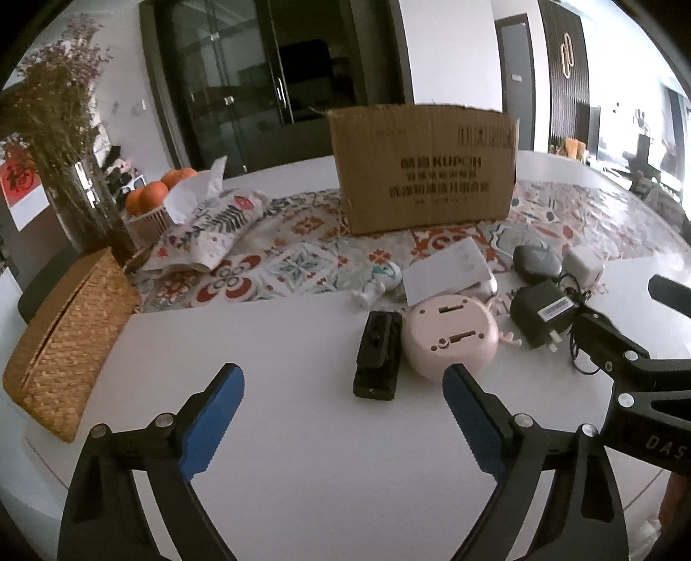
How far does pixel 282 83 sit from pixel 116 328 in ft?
5.24

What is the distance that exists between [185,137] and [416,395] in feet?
6.52

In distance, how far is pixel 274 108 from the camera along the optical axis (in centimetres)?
130.2

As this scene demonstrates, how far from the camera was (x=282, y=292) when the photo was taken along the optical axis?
0.899 ft

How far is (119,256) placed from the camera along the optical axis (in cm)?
36.2

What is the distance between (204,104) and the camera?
1226mm

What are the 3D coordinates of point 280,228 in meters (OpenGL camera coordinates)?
(-0.095, 0.098, -0.386)

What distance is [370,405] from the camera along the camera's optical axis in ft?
0.56

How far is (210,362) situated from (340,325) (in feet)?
0.41

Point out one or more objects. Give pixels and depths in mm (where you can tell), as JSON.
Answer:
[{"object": "black rectangular clip-like gadget", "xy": [377, 355], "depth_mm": 150}, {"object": "small white figurine", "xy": [376, 283], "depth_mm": 232}, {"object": "white tabletop", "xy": [302, 453], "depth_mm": 152}, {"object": "woven wicker box", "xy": [69, 332]}, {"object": "white card box", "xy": [447, 270], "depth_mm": 211}]

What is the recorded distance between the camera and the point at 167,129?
120.5 cm

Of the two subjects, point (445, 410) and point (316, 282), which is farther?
point (316, 282)

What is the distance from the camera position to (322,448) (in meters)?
0.15

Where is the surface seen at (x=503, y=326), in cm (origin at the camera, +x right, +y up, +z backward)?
(13.9, -2.9, -19.8)

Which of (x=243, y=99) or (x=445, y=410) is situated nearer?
(x=445, y=410)

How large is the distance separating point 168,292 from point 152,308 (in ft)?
0.11

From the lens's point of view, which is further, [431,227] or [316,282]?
[431,227]

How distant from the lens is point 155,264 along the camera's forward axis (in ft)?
1.03
